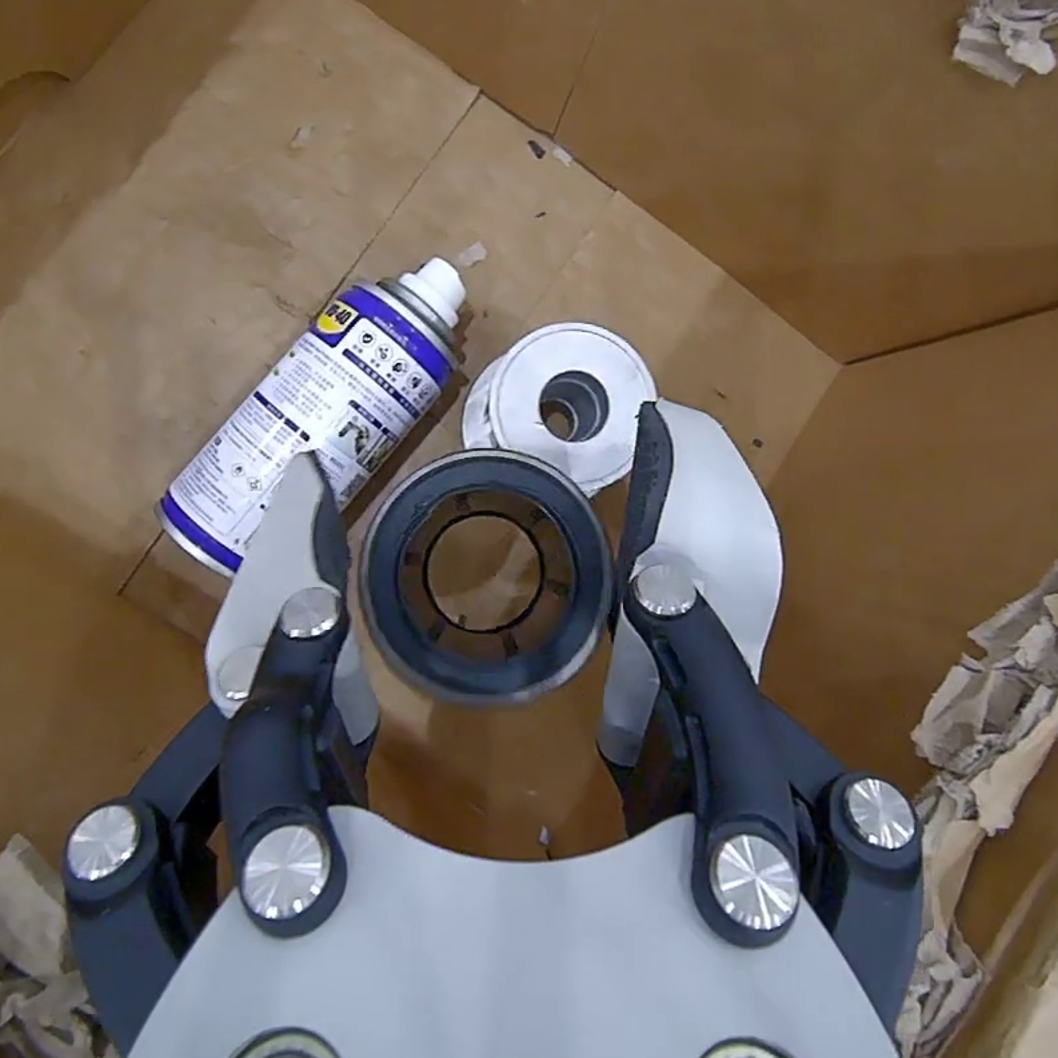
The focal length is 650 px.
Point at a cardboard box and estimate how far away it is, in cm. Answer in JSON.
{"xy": [927, 158], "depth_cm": 15.0}
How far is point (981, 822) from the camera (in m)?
0.100
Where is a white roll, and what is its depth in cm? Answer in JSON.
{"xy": [530, 383], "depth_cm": 16.8}
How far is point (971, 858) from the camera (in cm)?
10.3
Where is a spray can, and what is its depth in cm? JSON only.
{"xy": [315, 406], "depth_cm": 17.7}
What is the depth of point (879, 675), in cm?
14.8
